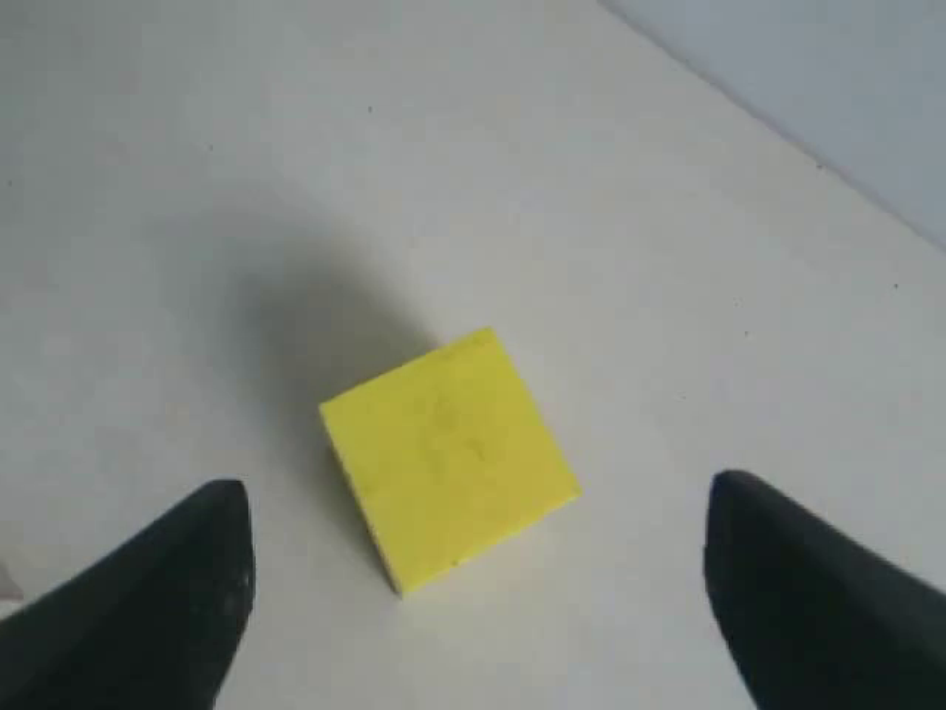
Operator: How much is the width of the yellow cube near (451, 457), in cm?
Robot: Approximately 5.8 centimetres.
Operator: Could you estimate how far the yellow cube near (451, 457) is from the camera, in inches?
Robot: Approximately 8.2 inches.
